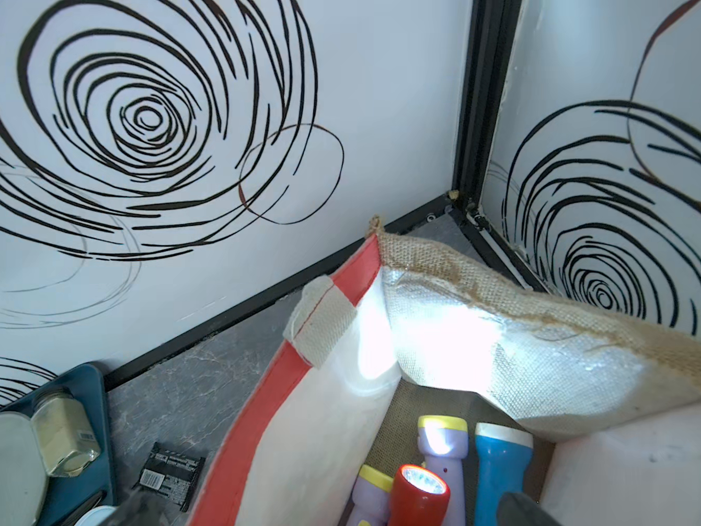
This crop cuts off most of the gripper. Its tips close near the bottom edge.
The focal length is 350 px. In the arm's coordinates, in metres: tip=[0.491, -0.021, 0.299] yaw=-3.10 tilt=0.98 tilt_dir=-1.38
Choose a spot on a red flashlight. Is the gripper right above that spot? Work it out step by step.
Red flashlight: at (418, 497)
Spot straight below the gripper: (390, 517)
Error right in the picture ≈ 0.026 m
Error up in the picture ≈ 0.013 m
Picture right, in the arm's axes = (cos(yaw), sin(yaw)) = (cos(-3.10), sin(-3.10)) = (-0.999, -0.042)
Picture up, in the arm's axes = (-sin(yaw), cos(yaw)) = (0.042, -0.999)
Move = error right × picture right + error up × picture up = 0.026 × (-0.999, -0.042) + 0.013 × (0.042, -0.999) = (-0.025, -0.014) m
Target = tip + move = (0.491, -0.021) + (-0.025, -0.014) = (0.466, -0.035) m
Distance to move = √((-0.025)² + (-0.014)²) = 0.029 m
Lined up (within 0.02 m)? 0.029 ≥ 0.02, so no
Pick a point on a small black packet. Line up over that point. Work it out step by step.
Small black packet: at (171, 471)
Spot straight below the gripper: (390, 517)
Error right in the picture ≈ -0.246 m
Error up in the picture ≈ 0.040 m
Picture right, in the arm's axes = (cos(yaw), sin(yaw)) = (cos(-3.10), sin(-3.10)) = (-0.999, -0.042)
Picture up, in the arm's axes = (-sin(yaw), cos(yaw)) = (0.042, -0.999)
Move = error right × picture right + error up × picture up = -0.246 × (-0.999, -0.042) + 0.040 × (0.042, -0.999) = (0.247, -0.030) m
Target = tip + move = (0.491, -0.021) + (0.247, -0.030) = (0.738, -0.051) m
Distance to move = √(0.247² + (-0.030)²) = 0.249 m
Lined up before moving (within 0.02 m)? 0.249 ≥ 0.02, so no
